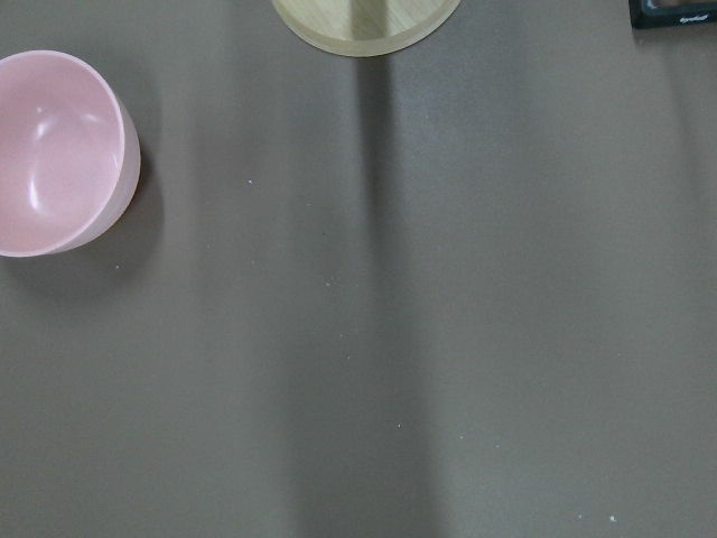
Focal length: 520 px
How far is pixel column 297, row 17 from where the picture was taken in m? 0.360 m
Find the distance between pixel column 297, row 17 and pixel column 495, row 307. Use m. 0.240 m
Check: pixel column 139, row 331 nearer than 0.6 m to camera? yep
